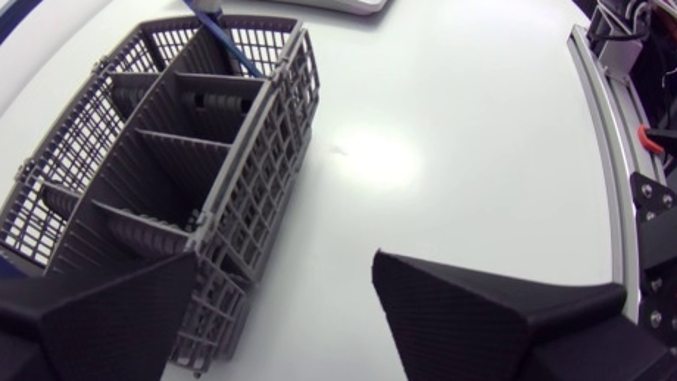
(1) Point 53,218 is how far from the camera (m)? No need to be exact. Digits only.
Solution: 0.17
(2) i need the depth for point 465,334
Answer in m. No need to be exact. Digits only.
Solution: 0.07
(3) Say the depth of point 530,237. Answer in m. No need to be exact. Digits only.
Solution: 0.25
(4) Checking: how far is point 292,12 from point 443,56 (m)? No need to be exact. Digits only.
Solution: 0.22
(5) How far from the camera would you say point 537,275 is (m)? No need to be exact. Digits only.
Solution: 0.23
